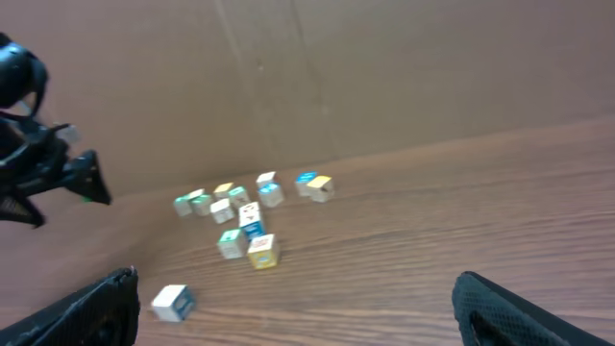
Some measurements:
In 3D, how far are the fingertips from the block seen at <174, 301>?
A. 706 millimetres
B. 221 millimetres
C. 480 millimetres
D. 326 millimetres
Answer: D
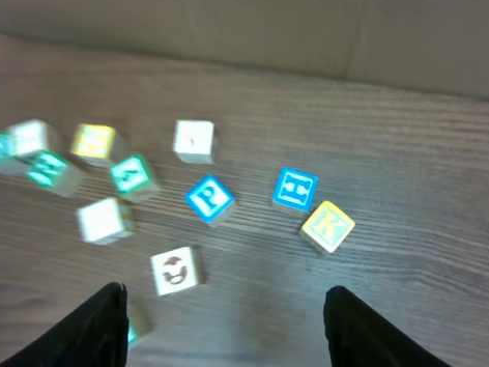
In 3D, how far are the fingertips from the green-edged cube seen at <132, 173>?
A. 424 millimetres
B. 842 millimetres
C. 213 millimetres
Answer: C
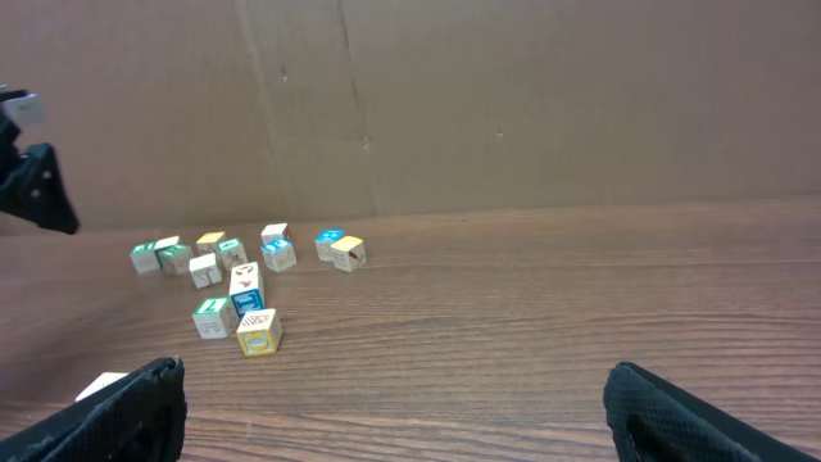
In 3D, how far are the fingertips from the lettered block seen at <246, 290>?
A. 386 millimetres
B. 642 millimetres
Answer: A
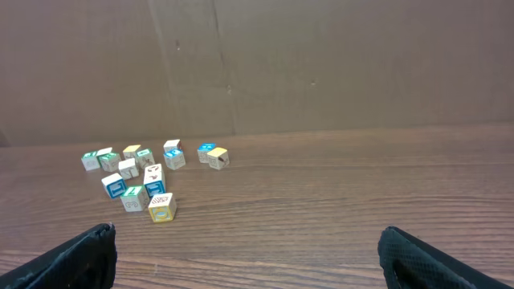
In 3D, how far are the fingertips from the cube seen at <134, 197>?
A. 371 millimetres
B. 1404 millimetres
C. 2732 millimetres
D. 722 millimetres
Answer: A
